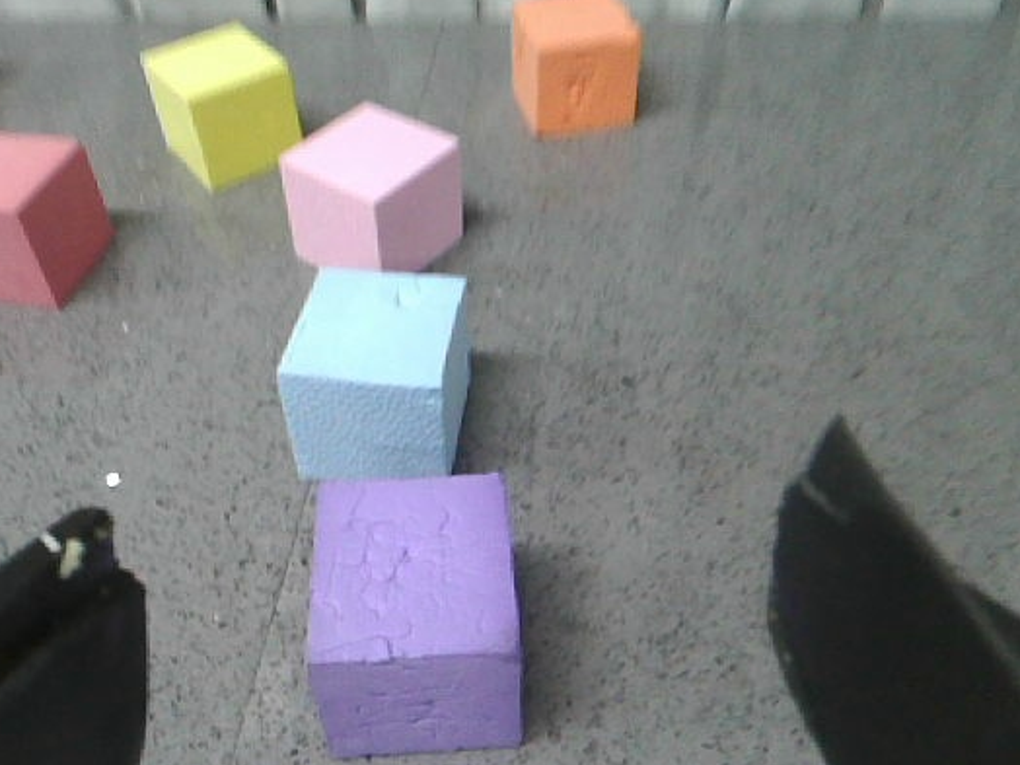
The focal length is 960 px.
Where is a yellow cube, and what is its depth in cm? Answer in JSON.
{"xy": [222, 86], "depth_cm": 50.1}
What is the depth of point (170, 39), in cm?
68.1
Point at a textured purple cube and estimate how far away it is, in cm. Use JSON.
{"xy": [411, 639], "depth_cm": 26.1}
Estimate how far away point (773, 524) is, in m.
0.349
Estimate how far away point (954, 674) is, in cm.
7.9
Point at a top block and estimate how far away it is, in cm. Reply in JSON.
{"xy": [577, 36], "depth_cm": 52.1}
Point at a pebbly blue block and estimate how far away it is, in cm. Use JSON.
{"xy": [372, 376], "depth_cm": 33.6}
